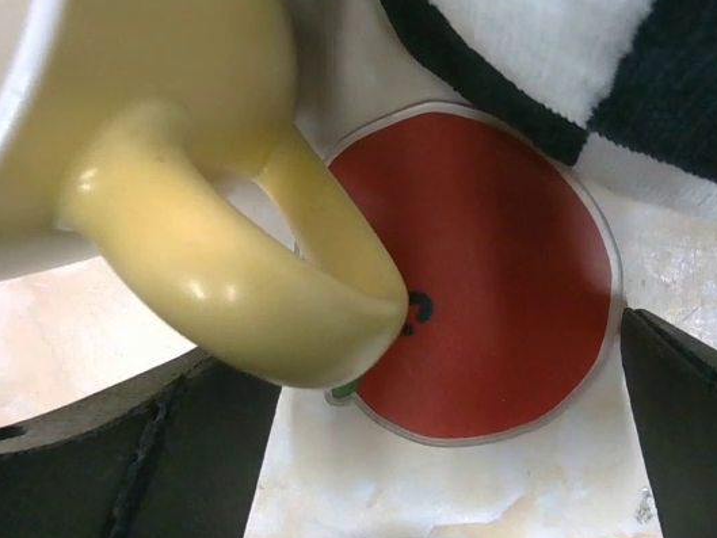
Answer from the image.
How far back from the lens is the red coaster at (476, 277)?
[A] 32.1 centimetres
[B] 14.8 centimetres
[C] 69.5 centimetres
B
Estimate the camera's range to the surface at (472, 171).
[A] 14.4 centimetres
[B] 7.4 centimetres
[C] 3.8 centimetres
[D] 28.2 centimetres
A
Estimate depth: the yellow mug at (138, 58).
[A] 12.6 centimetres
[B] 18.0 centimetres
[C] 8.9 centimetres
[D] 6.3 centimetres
D
